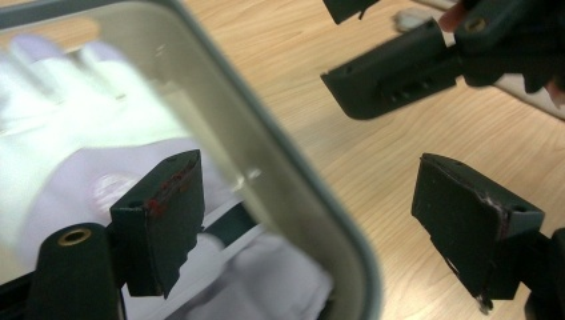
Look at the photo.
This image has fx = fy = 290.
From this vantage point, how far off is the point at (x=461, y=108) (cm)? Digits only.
32.9
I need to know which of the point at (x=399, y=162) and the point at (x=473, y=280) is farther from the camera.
point at (x=399, y=162)
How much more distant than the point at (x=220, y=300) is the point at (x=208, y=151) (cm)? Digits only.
10.6
